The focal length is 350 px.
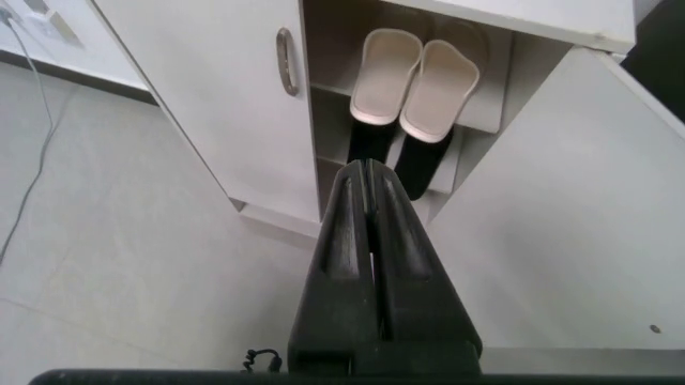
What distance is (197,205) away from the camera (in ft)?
3.626

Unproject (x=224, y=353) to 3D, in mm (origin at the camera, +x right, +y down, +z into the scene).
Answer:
(-321, 454, 963)

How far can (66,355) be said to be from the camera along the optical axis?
964 millimetres

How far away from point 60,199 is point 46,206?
0.045 m

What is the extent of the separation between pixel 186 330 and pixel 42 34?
0.859 metres

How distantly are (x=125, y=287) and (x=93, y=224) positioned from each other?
0.785ft

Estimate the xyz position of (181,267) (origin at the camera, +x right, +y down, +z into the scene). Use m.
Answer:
(-0.470, 0.231, 1.032)

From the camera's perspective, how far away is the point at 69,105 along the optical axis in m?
1.225

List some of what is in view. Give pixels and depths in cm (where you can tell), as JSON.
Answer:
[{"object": "white slippers", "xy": [387, 73]}, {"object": "floor", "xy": [127, 214], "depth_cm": 109.9}]

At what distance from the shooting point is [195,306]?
1005mm

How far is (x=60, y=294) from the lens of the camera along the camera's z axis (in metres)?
1.023

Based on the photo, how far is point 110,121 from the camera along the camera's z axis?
1208 mm

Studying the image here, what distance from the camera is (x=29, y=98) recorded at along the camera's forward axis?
1.229 meters

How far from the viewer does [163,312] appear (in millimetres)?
1001

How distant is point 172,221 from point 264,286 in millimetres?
360
